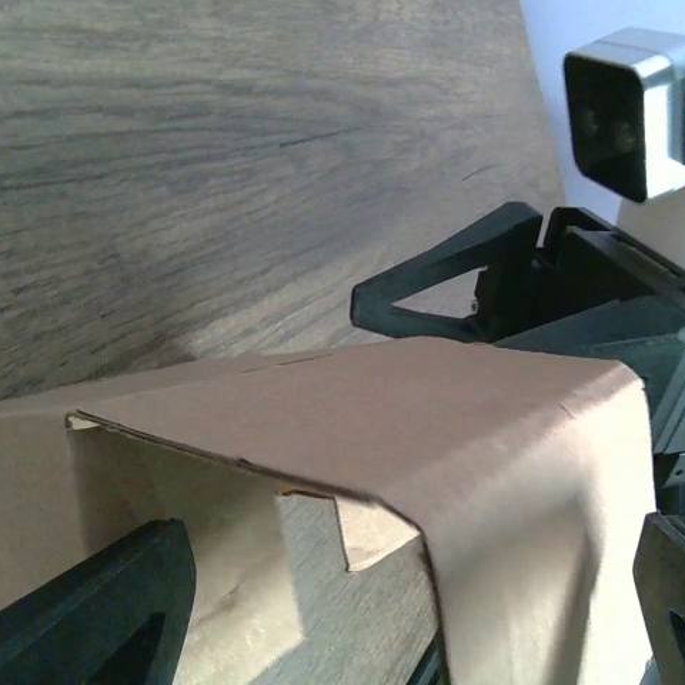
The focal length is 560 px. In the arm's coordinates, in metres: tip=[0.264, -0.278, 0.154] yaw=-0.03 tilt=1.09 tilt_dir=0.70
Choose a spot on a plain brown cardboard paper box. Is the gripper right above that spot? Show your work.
Plain brown cardboard paper box: pixel (508, 455)
Spot straight below the gripper: (41, 510)
Error right in the picture ≈ -0.007 m (measured in the arm's xy plane; from this camera angle, the point appears right of the landing spot)
Error up in the picture ≈ 0.016 m
Picture right, in the arm's axes = (cos(yaw), sin(yaw)) = (cos(-0.03), sin(-0.03)) = (1.000, -0.030)
Picture up, in the arm's axes = (-sin(yaw), cos(yaw)) = (0.030, 1.000)
Move = error right * picture right + error up * picture up = -0.007 * (1.000, -0.030) + 0.016 * (0.030, 1.000) = (-0.007, 0.016) m
New position = tip + move = (0.264, -0.278) + (-0.007, 0.016) = (0.257, -0.262) m
Length of the move = sqrt((-0.007)^2 + 0.016^2) = 0.017 m
Lined up (within 0.02 m)? 0.017 < 0.02, so yes
